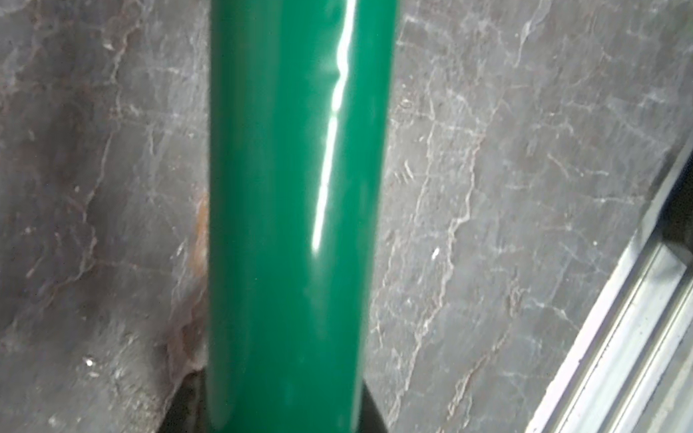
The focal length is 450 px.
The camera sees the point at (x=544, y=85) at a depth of 6.6 in.
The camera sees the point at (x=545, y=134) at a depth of 6.7 in.
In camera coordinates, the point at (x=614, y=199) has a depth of 7.6 in.
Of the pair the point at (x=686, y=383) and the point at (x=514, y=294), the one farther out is the point at (x=686, y=383).
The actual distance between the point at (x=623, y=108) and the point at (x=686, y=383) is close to 5.0 in.
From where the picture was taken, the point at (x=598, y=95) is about 7.0 in away.
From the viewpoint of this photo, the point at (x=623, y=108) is 7.3 in away.
